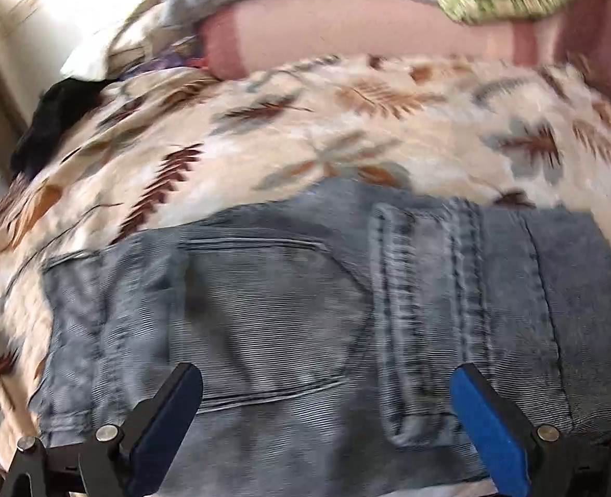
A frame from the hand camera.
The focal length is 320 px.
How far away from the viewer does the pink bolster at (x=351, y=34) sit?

The z-distance from the camera to the pink bolster at (x=351, y=34) is 568 millimetres.

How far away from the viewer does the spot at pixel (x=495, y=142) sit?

The z-distance from the camera to the spot at pixel (x=495, y=142) is 330 millimetres.

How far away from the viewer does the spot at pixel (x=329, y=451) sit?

The z-distance from the camera to the spot at pixel (x=329, y=451) is 143 millimetres.

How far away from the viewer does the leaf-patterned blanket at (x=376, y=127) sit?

The z-distance from the camera to the leaf-patterned blanket at (x=376, y=127) is 372 millimetres.

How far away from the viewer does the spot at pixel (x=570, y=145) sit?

The z-distance from the camera to the spot at pixel (x=570, y=145) is 315 millimetres.

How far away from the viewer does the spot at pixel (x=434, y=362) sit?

The z-distance from the camera to the spot at pixel (x=434, y=362) is 169 millimetres.

